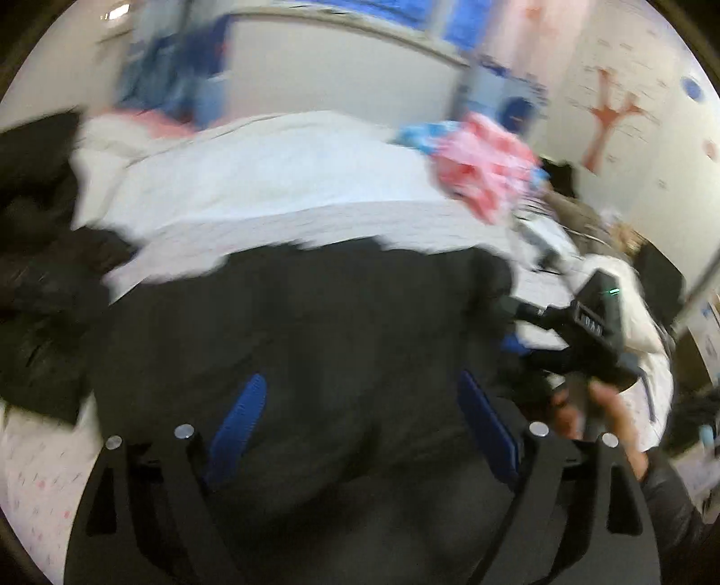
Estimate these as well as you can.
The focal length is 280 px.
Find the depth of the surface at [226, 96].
57.2cm
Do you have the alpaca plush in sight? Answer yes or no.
no
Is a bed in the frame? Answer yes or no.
yes
